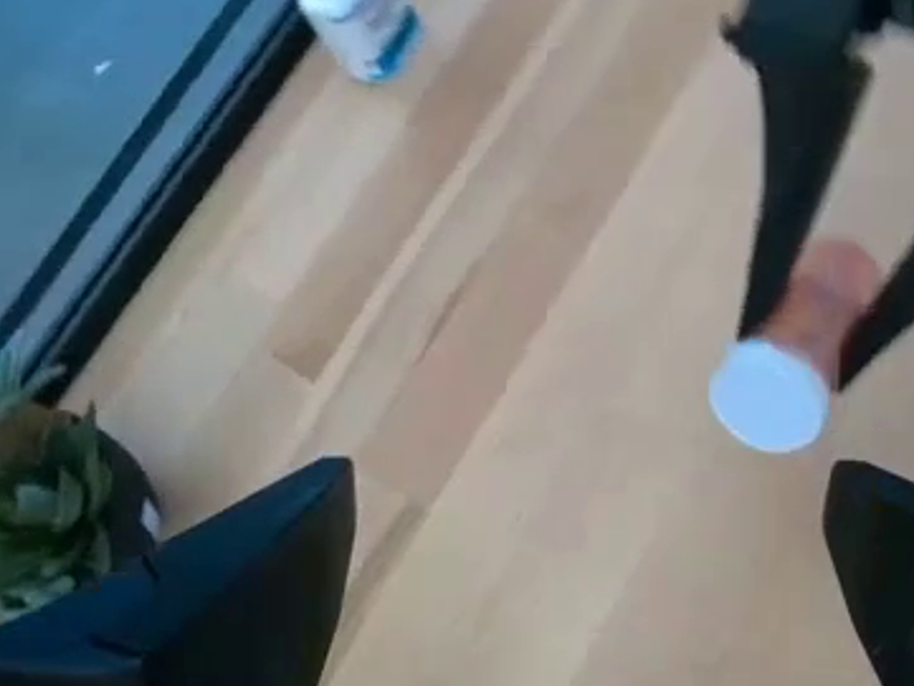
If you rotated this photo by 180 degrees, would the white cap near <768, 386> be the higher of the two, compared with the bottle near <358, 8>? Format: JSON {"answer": "yes"}
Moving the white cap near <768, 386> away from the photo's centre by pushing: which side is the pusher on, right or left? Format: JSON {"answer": "left"}
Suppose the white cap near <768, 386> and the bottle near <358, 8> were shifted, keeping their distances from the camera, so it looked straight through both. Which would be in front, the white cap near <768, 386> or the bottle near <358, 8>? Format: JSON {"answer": "the white cap"}
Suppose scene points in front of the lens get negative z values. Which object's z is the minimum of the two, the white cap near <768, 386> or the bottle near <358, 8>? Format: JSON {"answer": "the bottle"}
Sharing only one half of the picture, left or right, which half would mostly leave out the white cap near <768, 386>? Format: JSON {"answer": "left"}
